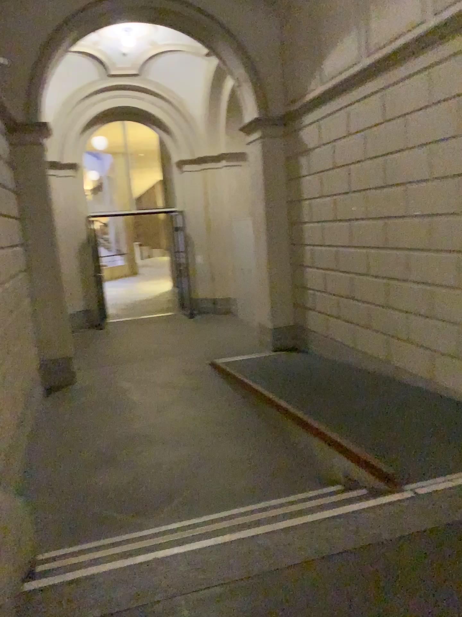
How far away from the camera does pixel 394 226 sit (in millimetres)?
4652

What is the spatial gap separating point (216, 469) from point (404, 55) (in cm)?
367

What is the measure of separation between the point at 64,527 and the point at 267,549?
159 centimetres

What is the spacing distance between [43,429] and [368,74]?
4.50 meters

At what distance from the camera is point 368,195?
4.98 m

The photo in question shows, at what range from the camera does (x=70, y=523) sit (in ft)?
10.7

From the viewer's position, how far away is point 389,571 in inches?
80.5

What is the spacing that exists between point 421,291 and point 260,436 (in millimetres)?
1866

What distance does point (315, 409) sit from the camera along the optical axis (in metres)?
4.11

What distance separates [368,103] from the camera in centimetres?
480

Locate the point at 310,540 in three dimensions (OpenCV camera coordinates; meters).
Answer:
(0.36, 1.06, 2.27)

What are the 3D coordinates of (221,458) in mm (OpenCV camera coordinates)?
(-68, 1230, 4027)

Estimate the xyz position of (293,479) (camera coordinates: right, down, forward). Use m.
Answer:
(0.44, 1.23, 3.55)

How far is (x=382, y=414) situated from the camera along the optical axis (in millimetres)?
3840

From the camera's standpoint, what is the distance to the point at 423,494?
2562 millimetres

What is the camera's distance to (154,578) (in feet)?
6.90

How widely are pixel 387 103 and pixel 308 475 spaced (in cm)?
321

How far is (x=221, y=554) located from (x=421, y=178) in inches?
131
